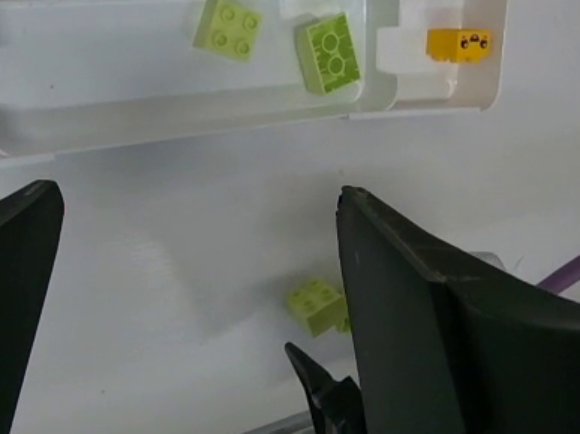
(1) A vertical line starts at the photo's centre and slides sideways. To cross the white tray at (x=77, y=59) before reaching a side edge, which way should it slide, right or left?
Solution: left
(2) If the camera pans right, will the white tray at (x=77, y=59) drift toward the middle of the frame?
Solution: no
